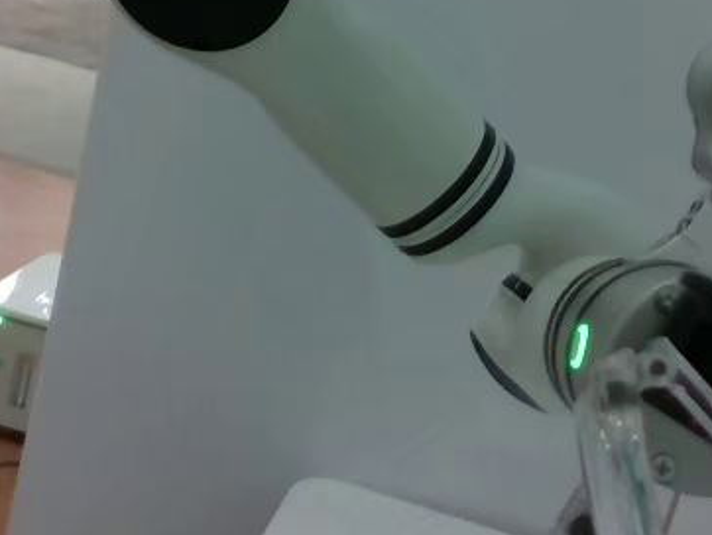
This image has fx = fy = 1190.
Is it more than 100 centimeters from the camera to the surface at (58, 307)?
no

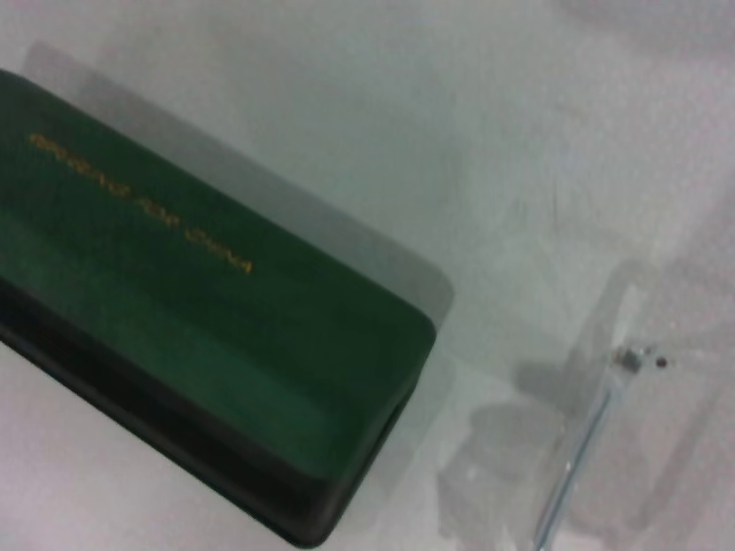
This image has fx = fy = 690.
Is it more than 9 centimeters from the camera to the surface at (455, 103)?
yes

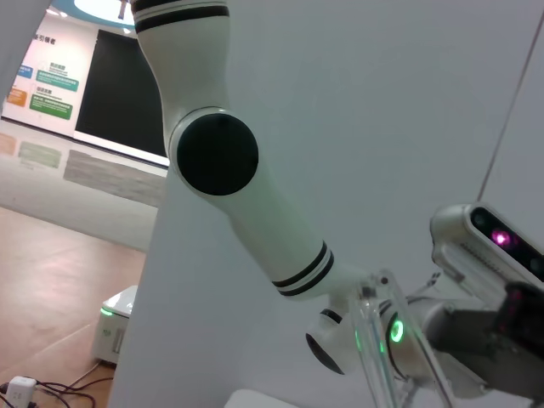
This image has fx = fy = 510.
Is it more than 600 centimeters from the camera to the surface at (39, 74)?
no

